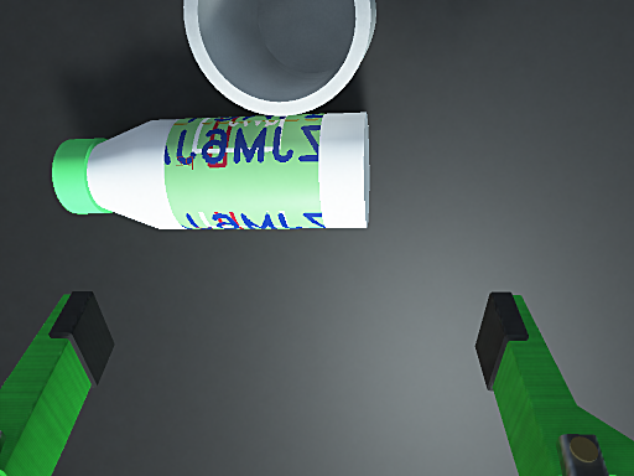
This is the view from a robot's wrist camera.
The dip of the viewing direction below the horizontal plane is 64 degrees.
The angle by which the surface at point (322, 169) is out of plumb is 71 degrees.
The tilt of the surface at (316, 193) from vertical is 86 degrees.
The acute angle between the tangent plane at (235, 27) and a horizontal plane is 90 degrees.
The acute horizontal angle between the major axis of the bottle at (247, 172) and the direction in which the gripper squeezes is 3 degrees.
